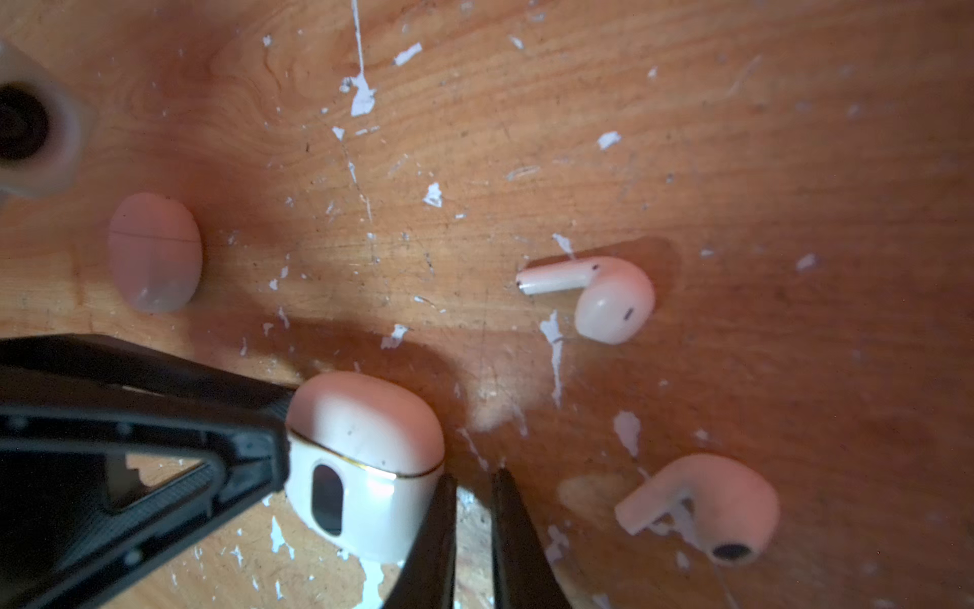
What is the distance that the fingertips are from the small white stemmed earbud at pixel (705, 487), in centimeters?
Distance from the claw tips to the small white stemmed earbud at pixel (705, 487) is estimated at 5.5 cm.
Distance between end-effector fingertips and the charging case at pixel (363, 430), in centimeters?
The distance separating the charging case at pixel (363, 430) from the fingertips is 3.6 cm.
